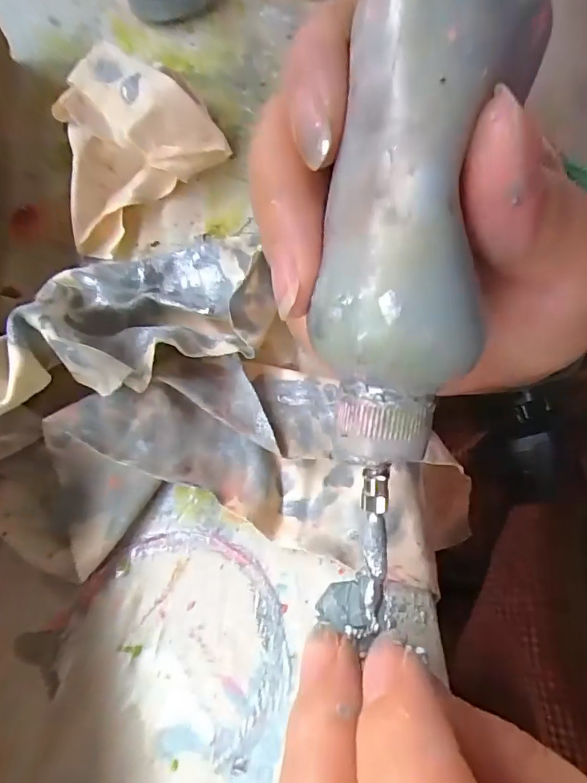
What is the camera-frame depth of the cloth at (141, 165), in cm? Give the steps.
Edge pixels: (77, 250), (212, 118)
True size parallel to the image plane: about 7.5 cm
Apparent size = sqrt((212 - 77)^2 + (250 - 118)^2) = 189 px
Focal length: about 480 px
Distance from the camera = focal length * true size / apparent size = 480 * 7.5 / 189 = 19.0 cm
